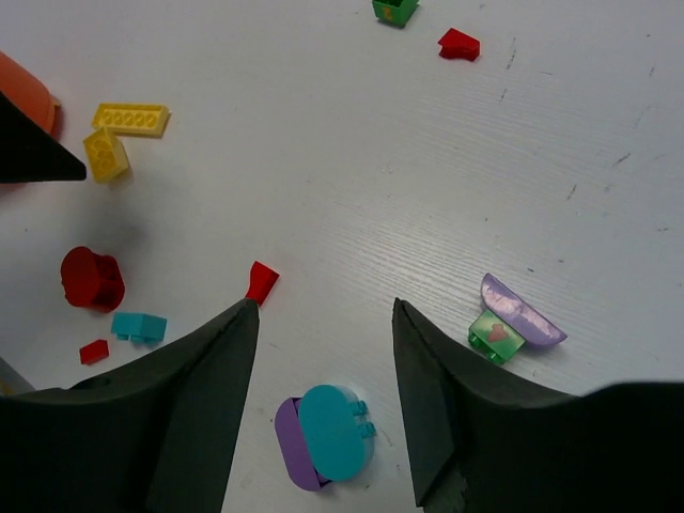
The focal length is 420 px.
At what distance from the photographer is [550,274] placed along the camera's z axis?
0.997 feet

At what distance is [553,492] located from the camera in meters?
0.046

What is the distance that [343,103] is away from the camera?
0.400 meters

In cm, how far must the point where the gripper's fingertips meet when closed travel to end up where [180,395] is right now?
7.4

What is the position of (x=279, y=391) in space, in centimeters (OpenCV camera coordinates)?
(-5.1, 10.4, 33.6)

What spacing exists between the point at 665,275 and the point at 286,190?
30.2 cm

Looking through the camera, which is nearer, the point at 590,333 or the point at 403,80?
the point at 590,333

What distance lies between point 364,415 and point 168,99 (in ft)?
1.311

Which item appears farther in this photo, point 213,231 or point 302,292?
point 213,231

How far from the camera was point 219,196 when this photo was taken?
41.0 centimetres

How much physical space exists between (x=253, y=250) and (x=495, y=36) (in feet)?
0.957

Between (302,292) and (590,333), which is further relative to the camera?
(302,292)

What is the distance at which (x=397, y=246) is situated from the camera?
13.51 inches

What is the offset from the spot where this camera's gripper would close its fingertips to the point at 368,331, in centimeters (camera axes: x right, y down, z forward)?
(2.7, 3.8, 18.0)

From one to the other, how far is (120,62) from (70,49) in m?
0.102

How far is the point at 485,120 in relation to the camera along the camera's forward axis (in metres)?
0.354

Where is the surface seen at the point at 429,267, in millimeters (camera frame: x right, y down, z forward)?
(68, 4, 331)

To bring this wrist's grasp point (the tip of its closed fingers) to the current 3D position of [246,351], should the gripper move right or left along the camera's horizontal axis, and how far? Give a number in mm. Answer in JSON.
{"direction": "left", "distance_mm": 24}

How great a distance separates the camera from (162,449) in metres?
0.073

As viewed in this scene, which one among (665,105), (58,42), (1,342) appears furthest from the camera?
(58,42)

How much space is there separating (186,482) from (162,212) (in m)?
0.384

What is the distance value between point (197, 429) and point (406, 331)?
0.063 metres

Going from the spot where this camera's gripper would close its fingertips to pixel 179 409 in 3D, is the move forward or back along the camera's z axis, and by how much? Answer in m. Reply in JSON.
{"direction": "back", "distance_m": 0.069}

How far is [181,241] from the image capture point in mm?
407

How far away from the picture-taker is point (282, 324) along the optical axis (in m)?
0.352

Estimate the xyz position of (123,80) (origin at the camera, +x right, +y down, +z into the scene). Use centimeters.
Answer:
(-26.5, -22.1, 50.2)

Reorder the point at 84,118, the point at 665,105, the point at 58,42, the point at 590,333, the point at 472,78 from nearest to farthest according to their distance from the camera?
the point at 590,333 < the point at 665,105 < the point at 472,78 < the point at 84,118 < the point at 58,42
